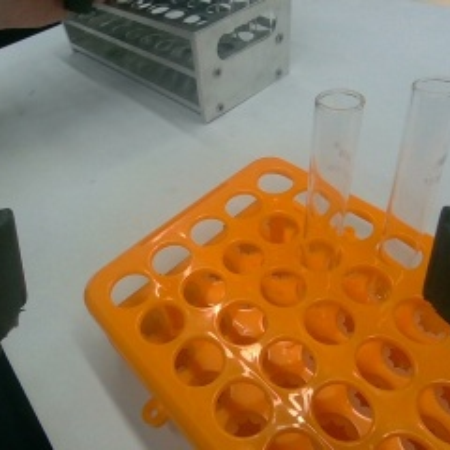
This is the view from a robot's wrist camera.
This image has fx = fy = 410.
Input: To slide the test tube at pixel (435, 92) to the horizontal centre of the photo, which way should it move, right or left?
A: right
B: left
Output: B
Input: To push the orange rack at pixel (293, 351) off the nearer of the photo's left and right edges, which side of it do I poke, left or right?
A: right
B: left
Output: B
